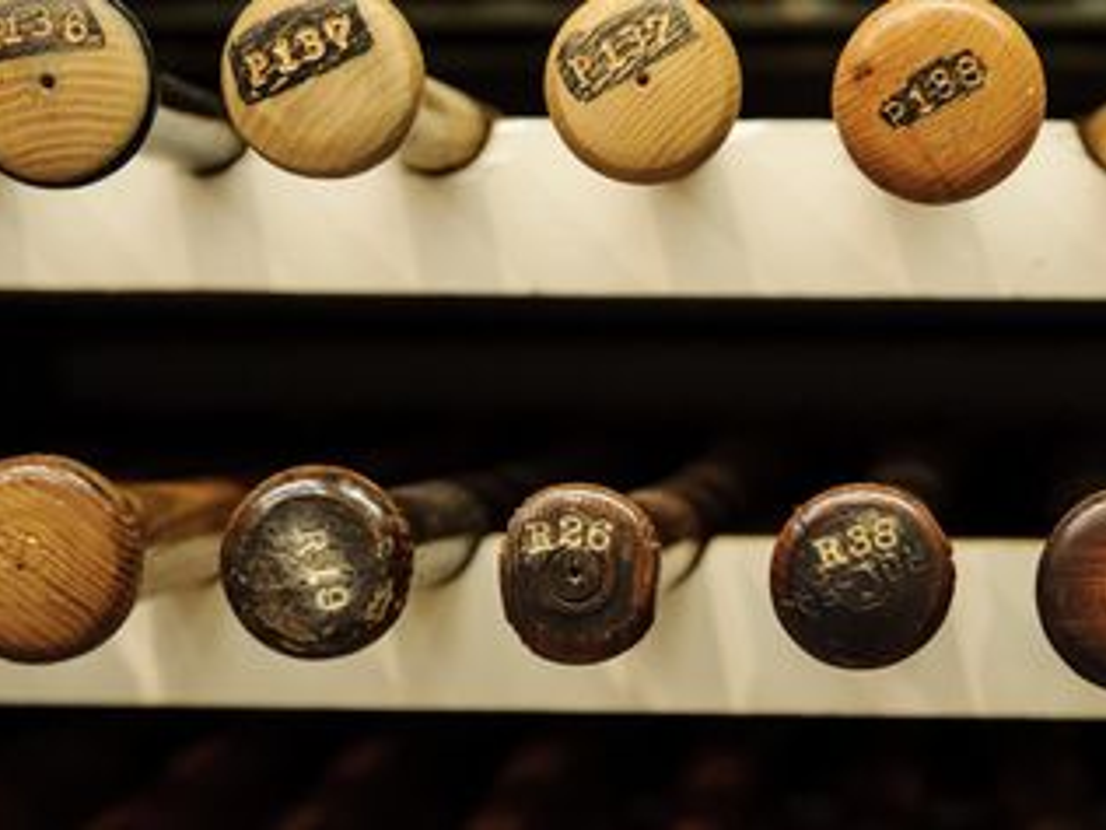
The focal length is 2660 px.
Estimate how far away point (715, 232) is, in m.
0.685
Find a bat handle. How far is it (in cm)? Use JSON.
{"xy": [183, 530], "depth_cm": 65.9}
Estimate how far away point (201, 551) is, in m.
0.671
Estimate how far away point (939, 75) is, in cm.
59.2
